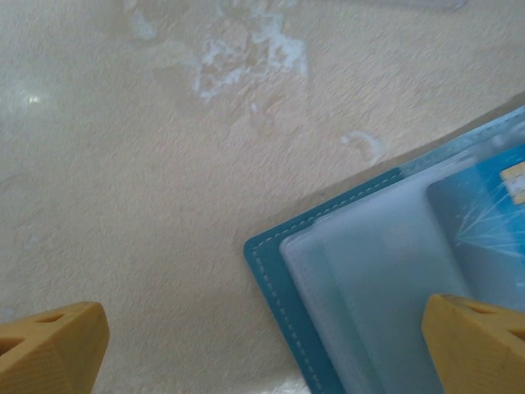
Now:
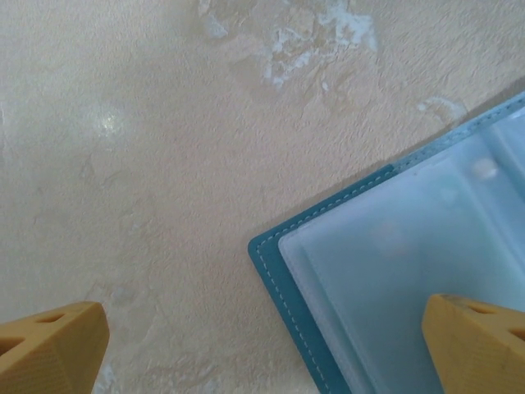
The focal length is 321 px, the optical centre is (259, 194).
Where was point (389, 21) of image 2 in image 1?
[320, 50]
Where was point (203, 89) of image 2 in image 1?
[124, 93]
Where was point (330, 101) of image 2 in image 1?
[257, 123]
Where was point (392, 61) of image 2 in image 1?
[321, 90]
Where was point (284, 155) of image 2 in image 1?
[206, 174]
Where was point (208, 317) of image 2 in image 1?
[114, 343]
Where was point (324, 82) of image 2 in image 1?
[253, 103]
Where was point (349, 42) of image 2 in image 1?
[281, 65]
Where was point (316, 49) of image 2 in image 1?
[247, 67]
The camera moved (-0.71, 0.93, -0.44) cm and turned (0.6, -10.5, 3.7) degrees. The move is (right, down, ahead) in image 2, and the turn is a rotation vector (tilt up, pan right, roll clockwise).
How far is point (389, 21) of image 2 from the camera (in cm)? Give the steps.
Match in image 1: (320, 50)
Lens distortion: small
With the camera's turn undone = (320, 50) rotated by (-0.6, 10.5, -3.7) degrees = (373, 41)
Shift in y = 41 − 21 = 20 px
Pixels from centre = 41 − 194 = -153 px
Depth = (focal length × move down − pixels from centre × move ahead) / shift = (321 × 0.93 − (-153) × (-0.44)) / 20 = (298.53 − 67.32) / 20 = 231.21 / 20 = 11.6 cm
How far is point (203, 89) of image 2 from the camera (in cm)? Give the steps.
Match in image 1: (124, 93)
Lens distortion: small
With the camera's turn undone = (124, 93) rotated by (-0.6, 10.5, -3.7) degrees = (184, 109)
Shift in y = 109 − 89 = 20 px
Pixels from centre = 109 − 194 = -85 px
Depth = (focal length × move down − pixels from centre × move ahead) / shift = (321 × 0.93 − (-85) × (-0.44)) / 20 = (298.53 − 37.4) / 20 = 261.13 / 20 = 13.1 cm
